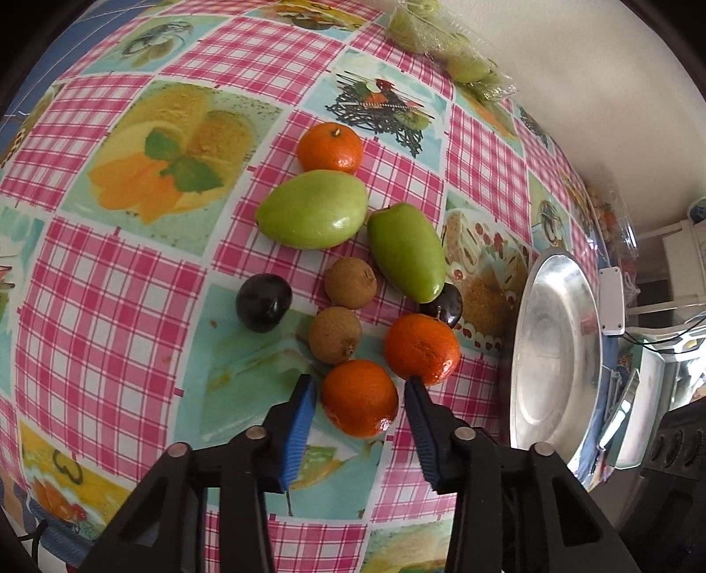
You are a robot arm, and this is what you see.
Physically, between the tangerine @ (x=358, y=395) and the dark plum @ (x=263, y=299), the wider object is the tangerine.
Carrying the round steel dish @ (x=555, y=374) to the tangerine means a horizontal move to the left in the frame.
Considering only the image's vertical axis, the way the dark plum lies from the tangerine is up.
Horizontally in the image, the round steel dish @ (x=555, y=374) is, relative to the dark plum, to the right.
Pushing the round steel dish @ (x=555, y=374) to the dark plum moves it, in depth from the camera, closer
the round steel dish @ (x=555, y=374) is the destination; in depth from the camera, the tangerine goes farther
